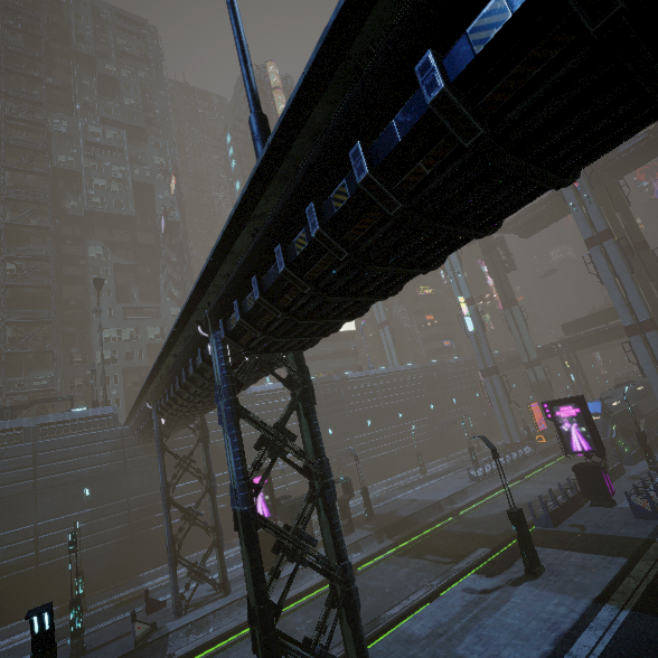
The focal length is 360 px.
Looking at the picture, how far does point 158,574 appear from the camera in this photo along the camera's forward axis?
27648 millimetres

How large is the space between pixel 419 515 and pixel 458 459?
71.0 ft

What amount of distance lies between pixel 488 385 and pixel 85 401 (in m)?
48.6

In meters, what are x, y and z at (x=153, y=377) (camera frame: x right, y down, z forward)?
(-8.95, 2.52, 18.47)

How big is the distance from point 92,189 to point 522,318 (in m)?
61.9

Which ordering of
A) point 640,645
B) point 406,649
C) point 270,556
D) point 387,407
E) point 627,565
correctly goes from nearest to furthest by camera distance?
point 640,645, point 406,649, point 627,565, point 270,556, point 387,407

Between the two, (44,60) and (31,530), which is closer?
(31,530)

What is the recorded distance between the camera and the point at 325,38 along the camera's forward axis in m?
4.42

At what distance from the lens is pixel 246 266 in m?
8.31

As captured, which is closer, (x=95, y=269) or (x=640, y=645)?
(x=640, y=645)

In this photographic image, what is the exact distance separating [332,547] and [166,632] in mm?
13288

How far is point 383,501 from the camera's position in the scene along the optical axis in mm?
33107

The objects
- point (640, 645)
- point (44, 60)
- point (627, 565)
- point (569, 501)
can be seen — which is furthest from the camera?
point (44, 60)

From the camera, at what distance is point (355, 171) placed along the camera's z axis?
5.07 metres

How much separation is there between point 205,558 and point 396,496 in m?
19.5

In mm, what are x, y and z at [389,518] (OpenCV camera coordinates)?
(4709, 14623, 27217)

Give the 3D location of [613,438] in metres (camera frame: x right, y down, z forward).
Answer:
(22.89, 8.80, 28.18)

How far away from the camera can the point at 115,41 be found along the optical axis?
63545 millimetres

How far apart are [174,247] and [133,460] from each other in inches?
1274

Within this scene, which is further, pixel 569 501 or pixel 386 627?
pixel 569 501

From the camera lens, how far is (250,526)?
945cm

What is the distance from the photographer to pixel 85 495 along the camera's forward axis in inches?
1145

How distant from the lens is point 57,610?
25.0 meters
